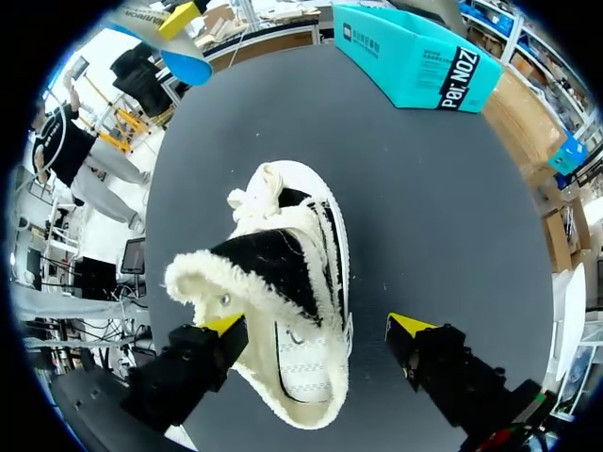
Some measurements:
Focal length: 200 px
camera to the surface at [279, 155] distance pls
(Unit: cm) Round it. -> 24 cm
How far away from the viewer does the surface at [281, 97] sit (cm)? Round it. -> 28 cm
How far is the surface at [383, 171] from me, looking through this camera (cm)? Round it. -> 22 cm
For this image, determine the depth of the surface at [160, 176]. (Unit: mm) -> 272 mm
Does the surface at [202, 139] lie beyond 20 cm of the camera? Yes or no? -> yes
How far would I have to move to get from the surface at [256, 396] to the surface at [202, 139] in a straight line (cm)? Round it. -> 40 cm
